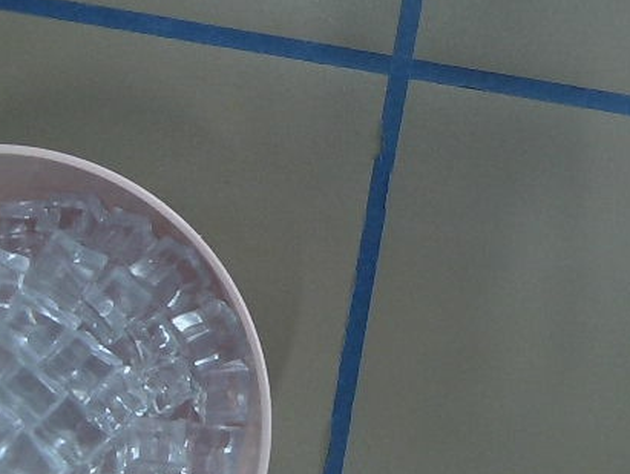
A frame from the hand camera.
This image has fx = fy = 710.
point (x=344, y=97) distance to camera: 35.5 cm
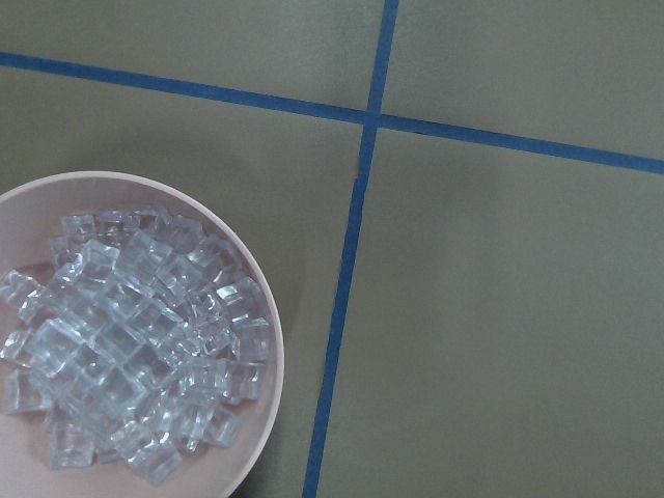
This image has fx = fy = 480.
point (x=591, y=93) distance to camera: 35.3 cm
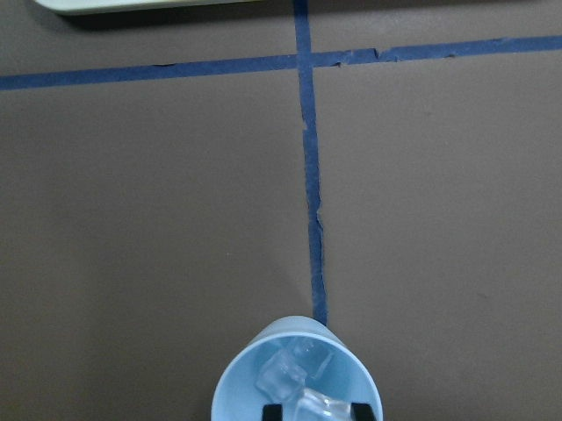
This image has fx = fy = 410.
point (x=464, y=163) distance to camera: 26.7 cm
